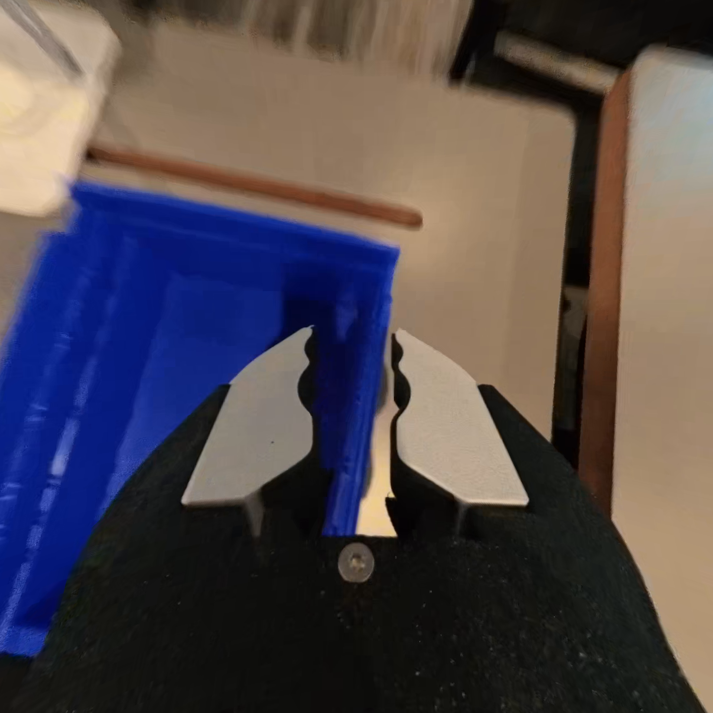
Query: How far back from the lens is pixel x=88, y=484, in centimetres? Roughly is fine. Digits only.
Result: 23
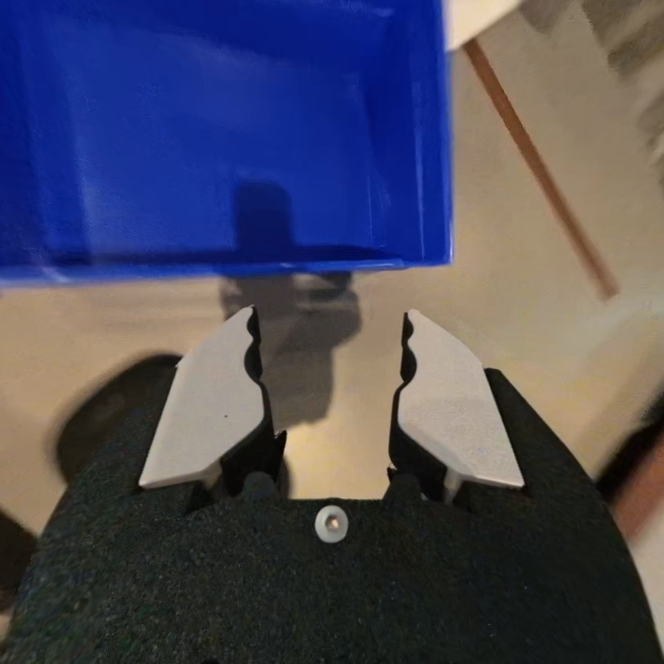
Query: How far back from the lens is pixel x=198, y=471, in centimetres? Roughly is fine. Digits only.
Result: 6
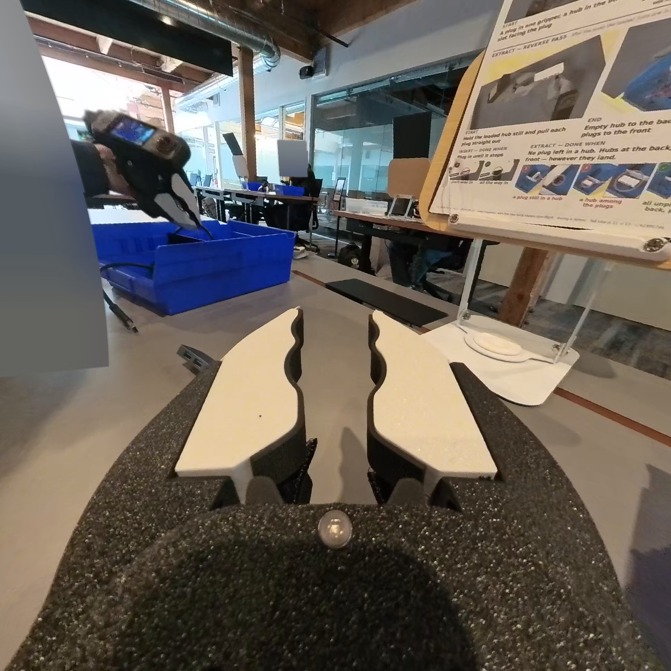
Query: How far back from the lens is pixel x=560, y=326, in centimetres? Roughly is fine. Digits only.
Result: 246
